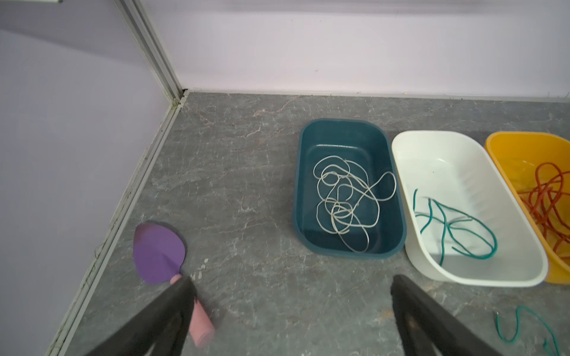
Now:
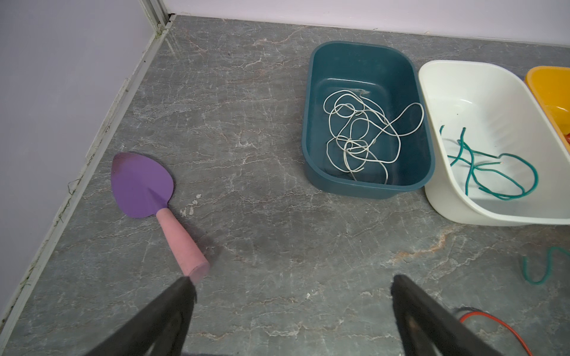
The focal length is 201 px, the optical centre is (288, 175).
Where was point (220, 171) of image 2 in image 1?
[225, 236]
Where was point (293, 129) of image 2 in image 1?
[288, 193]
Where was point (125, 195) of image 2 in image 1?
[144, 262]
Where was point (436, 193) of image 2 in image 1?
[413, 253]
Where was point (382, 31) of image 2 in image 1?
[364, 96]
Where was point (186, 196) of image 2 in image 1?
[195, 260]
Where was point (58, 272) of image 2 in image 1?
[85, 338]
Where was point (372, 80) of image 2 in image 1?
[355, 145]
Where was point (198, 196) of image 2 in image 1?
[205, 260]
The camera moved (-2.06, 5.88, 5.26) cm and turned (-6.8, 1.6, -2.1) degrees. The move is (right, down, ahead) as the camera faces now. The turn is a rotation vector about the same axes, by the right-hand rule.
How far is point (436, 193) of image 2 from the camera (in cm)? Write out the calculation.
Same point in image 1: (413, 253)
Lens distortion: small
Without the rotation = (413, 253) rotated by (6.8, -1.6, 2.1) degrees = (398, 230)
Disparity in x = 398 - 436 = -38 px
Pixels from centre = 398 - 288 = 110 px
Depth = (focal length * move right - pixels from centre * move ahead) / disparity = (201 * (-2.06) - 110 * 5.26) / (-38) = (-414.06 - 578.6) / (-38) = -992.66 / (-38) = 26.1 cm
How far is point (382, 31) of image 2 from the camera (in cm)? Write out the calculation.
Same point in image 1: (364, 96)
Lens distortion: small, but non-square pixels can throw off triangulation
Depth: about 46.1 cm
